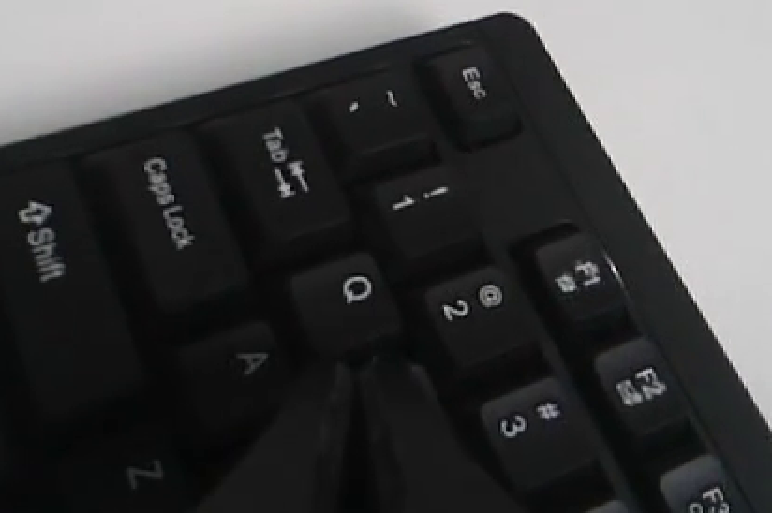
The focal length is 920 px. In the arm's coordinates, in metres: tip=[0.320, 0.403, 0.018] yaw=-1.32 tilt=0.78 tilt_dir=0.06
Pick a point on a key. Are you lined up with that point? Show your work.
Key: at (252, 360)
Going straight down, the gripper lands at: (312, 501)
Offset right in the picture ≈ -0.013 m
Offset up in the picture ≈ 0.017 m
Picture right, in the arm's axes = (cos(yaw), sin(yaw)) = (cos(-1.32), sin(-1.32)) = (0.248, -0.969)
Picture up, in the arm's axes = (-sin(yaw), cos(yaw)) = (0.969, 0.248)
Move = offset right * picture right + offset up * picture up = -0.013 * (0.248, -0.969) + 0.017 * (0.969, 0.248) = (0.013, 0.017) m
Target = tip + move = (0.320, 0.403) + (0.013, 0.017) = (0.333, 0.420) m
Length of the move = sqrt(0.013^2 + 0.017^2) = 0.021 m
Lined up (within 0.02 m)? 0.021 >= 0.02, so no
